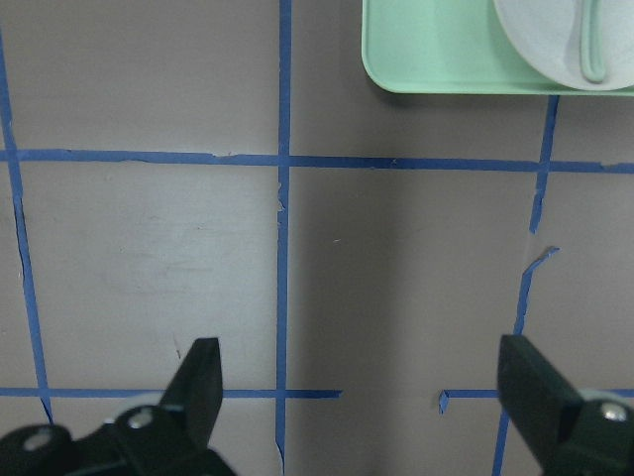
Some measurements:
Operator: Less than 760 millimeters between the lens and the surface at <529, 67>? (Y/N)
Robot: Y
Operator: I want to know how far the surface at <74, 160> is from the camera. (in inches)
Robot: roughly 15.9 inches
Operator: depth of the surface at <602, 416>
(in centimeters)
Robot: roughly 9.7 centimeters
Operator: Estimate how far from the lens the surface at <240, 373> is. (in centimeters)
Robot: roughly 46.5 centimeters
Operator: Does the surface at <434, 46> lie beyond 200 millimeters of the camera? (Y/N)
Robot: Y
